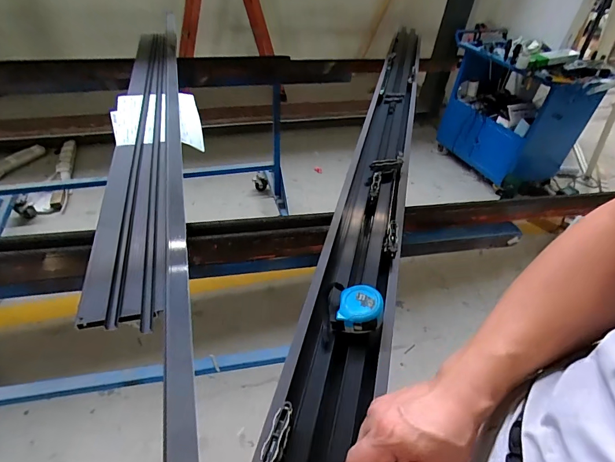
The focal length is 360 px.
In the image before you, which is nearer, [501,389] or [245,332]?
[501,389]

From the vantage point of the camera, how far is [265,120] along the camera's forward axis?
283.1cm

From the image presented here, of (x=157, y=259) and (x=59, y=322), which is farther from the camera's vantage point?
(x=59, y=322)

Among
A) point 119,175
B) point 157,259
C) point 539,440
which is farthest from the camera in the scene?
point 119,175

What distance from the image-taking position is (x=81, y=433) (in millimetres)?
1212

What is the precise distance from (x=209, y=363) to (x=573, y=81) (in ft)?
7.167

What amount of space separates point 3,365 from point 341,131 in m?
2.436

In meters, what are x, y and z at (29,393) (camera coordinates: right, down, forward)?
(-0.726, 0.425, 0.937)

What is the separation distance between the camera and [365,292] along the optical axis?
53.8cm

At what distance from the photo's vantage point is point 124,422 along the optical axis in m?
1.224

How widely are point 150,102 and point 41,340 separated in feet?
3.487

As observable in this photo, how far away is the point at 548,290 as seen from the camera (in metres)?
0.345

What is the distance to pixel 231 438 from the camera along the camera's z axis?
3.989 feet

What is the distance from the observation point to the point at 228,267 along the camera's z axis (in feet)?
2.399

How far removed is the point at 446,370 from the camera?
0.364 m

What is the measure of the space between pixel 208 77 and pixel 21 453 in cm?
150.2

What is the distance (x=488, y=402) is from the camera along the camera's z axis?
0.326 metres

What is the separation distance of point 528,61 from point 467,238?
169.0cm

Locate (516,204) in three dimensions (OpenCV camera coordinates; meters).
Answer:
(0.512, -0.066, 0.876)

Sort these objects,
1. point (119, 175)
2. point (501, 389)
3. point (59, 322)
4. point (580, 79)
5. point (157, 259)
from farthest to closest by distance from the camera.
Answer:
1. point (580, 79)
2. point (59, 322)
3. point (119, 175)
4. point (157, 259)
5. point (501, 389)

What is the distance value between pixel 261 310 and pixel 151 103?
36.69 inches

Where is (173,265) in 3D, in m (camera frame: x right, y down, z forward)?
(-0.210, 0.054, 0.564)
